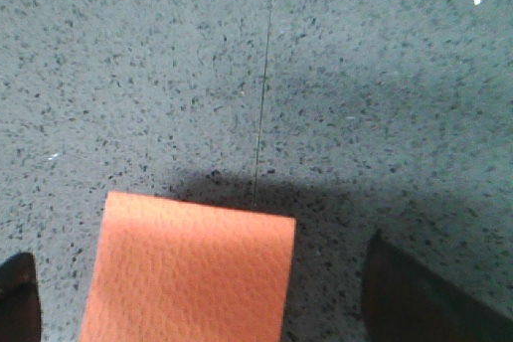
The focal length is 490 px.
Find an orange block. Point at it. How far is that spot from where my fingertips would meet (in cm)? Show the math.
Where the fingertips would meet: pixel (204, 282), depth ≈ 11.7 cm
Orange block: pixel (185, 313), depth ≈ 14.6 cm
Forward = object depth - fingertip depth = 14.6 - 11.7 = 2.9 cm
Right of the fingertips ≈ -0.5 cm
Down from the fingertips ≈ 1.7 cm
Distance = √(forward² + right² + down²) = √(2.9² + (-0.5)² + 1.7²) = 3.4 cm
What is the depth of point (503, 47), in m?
0.215
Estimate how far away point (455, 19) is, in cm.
22.0
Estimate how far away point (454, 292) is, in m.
0.089
